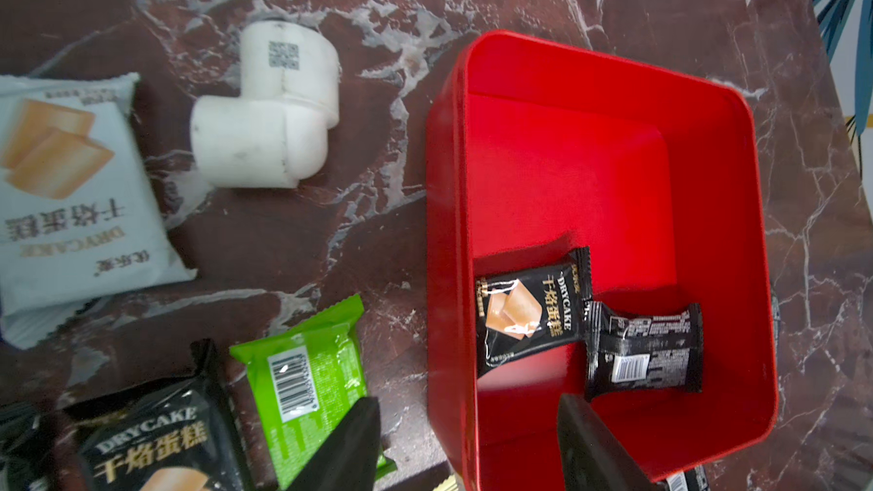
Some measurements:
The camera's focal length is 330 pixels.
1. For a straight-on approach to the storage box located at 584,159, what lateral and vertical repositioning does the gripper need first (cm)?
right by 7.7; up by 2.5
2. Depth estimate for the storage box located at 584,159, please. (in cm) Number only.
21.8
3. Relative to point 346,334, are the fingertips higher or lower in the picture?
lower
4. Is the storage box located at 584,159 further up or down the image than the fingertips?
up
